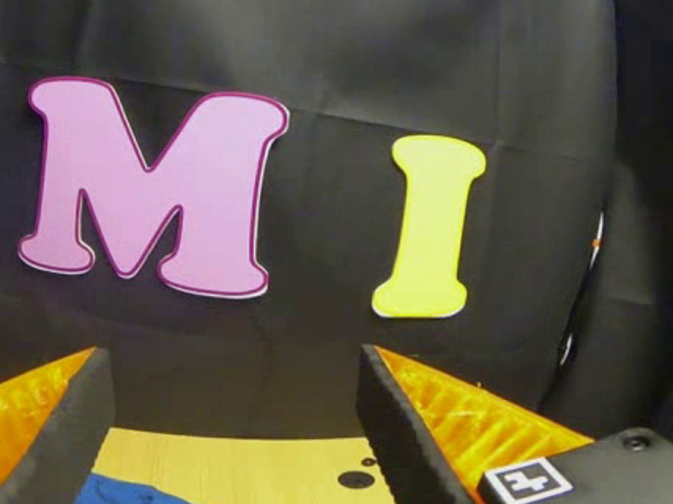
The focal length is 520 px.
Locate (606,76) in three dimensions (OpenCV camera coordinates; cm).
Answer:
(55.8, -34.7, 84.9)

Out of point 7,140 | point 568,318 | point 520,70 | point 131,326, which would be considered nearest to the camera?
point 7,140

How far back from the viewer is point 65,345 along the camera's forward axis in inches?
26.40

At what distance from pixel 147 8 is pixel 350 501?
86.4cm

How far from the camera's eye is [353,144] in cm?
71.6

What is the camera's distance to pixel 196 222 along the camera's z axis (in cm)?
66.8

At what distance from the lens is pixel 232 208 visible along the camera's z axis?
2.225ft

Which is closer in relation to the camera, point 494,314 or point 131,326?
point 131,326

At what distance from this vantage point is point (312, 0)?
0.658 m

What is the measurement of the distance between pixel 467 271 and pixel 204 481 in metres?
0.548

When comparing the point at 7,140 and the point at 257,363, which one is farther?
the point at 257,363

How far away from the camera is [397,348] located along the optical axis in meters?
0.818

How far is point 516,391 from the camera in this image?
36.70 inches

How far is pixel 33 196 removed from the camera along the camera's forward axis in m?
0.603

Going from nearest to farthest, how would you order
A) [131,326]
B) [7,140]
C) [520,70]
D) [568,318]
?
[7,140], [131,326], [520,70], [568,318]

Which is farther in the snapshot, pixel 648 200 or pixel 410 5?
pixel 648 200

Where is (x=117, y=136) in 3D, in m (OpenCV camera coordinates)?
(-0.293, -0.171, 0.612)

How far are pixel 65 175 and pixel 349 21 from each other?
490 mm

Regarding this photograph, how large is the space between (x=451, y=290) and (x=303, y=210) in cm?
29.7

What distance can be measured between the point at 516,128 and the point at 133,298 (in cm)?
68.5

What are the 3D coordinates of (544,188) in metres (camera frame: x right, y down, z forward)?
(0.377, -0.108, 0.848)

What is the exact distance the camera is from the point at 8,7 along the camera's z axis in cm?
52.3

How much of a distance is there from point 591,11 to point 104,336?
1094 mm
